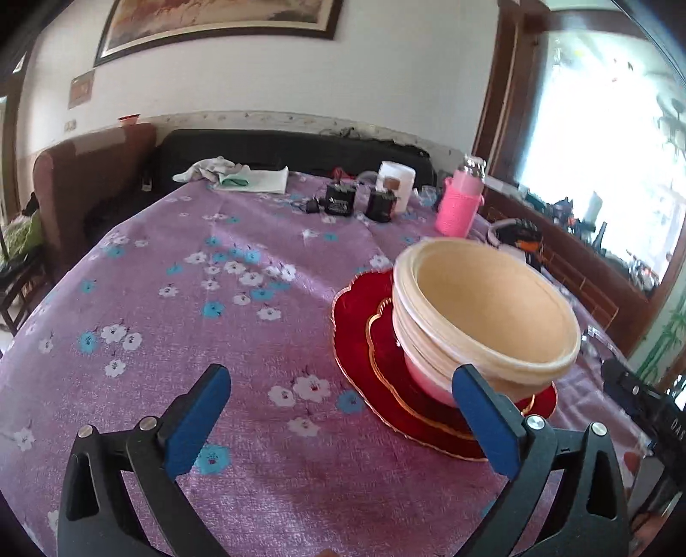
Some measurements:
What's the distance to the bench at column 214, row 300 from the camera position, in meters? 0.239
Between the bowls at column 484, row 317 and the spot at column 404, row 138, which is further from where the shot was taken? spot at column 404, row 138
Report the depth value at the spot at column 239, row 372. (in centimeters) 18.0
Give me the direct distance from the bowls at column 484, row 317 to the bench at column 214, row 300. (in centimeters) 25.5
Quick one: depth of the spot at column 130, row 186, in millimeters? 1109
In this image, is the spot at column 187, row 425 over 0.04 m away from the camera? Yes
